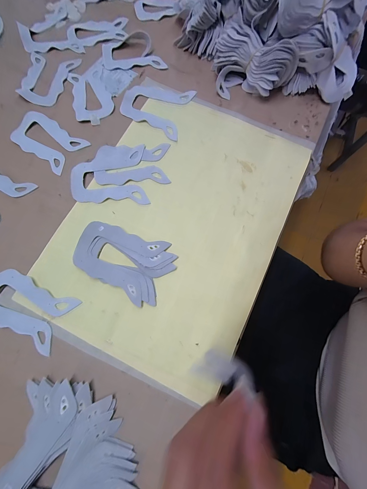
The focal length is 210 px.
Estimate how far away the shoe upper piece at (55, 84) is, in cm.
40.6
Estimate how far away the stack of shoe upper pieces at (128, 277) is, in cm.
31.7
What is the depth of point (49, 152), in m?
0.37
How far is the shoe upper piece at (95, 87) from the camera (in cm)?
40.0
